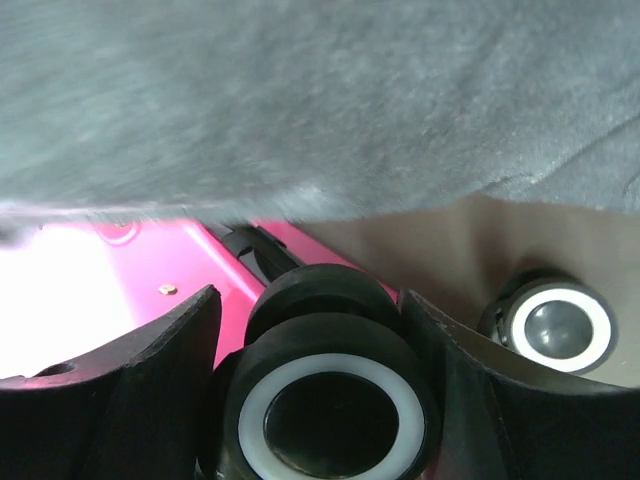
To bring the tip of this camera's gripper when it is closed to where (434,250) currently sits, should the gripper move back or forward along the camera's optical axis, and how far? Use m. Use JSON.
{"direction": "forward", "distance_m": 0.171}

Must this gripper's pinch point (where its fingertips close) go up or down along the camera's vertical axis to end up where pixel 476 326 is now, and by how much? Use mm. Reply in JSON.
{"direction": "down", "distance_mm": 41}

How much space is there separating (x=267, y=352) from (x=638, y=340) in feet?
0.73

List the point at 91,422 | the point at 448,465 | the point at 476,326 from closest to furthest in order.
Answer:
1. the point at 91,422
2. the point at 448,465
3. the point at 476,326

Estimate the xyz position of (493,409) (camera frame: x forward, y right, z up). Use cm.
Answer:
(7.3, 3.3, -3.1)

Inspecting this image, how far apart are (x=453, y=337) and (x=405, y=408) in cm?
2.6

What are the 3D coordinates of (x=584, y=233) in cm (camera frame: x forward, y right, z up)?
(24.5, 16.7, 0.6)

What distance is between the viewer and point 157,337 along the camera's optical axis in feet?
0.31

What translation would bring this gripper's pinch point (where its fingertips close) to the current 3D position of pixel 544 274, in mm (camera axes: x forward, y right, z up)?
(109, 153, -1)

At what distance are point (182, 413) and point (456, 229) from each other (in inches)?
10.06

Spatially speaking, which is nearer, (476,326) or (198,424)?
(198,424)

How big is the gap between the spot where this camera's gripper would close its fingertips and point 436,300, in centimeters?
19.4

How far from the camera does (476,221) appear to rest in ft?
0.98

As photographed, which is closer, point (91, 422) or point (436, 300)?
point (91, 422)

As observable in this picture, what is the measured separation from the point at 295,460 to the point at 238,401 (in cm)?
2.4

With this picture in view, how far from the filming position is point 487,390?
7.5 cm

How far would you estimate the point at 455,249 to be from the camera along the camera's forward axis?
0.31 meters

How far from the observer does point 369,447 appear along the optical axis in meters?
0.11

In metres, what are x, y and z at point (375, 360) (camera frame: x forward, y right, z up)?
(0.114, 0.016, -0.034)

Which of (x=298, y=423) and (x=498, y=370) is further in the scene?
(x=298, y=423)

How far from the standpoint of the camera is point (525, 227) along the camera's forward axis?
10.66 inches

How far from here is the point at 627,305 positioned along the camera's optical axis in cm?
22.5

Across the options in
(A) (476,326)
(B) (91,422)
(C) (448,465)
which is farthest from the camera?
(A) (476,326)

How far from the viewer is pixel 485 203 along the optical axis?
294 millimetres

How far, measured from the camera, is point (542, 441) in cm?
5.9

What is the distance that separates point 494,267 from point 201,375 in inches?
9.08

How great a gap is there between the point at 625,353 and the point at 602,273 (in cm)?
4.7
